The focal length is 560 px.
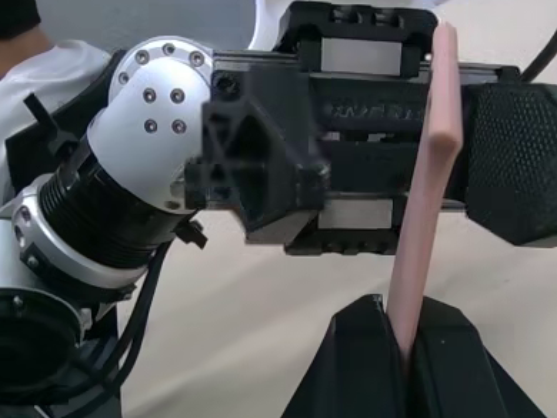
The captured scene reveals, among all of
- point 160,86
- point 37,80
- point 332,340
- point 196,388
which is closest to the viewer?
point 332,340

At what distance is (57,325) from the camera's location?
0.26 meters

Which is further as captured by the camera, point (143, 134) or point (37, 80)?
point (37, 80)

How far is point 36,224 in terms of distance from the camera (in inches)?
9.98

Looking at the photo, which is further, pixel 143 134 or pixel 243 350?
pixel 243 350

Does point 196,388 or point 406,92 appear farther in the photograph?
point 196,388

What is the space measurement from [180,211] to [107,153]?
40mm

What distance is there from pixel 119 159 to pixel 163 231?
0.04 metres

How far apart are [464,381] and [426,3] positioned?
0.410 ft

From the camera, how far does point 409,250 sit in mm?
75

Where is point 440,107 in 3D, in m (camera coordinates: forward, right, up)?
(0.070, 0.020, 0.012)

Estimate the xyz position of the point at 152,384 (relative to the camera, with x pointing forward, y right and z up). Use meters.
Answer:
(0.347, -0.077, -0.107)

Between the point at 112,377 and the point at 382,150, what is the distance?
282mm

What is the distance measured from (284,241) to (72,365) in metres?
0.18

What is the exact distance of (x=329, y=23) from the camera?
14.8 cm

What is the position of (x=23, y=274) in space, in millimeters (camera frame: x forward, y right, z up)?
(262, -113, -30)

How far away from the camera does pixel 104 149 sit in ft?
0.76

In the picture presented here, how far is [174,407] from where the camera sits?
0.32 m

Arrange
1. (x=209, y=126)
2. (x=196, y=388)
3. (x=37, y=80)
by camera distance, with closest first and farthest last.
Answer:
(x=209, y=126)
(x=196, y=388)
(x=37, y=80)

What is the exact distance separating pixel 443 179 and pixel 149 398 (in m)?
0.31

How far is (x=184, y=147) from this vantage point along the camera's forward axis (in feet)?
0.75

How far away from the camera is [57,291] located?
267 millimetres

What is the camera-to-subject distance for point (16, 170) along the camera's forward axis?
289 mm
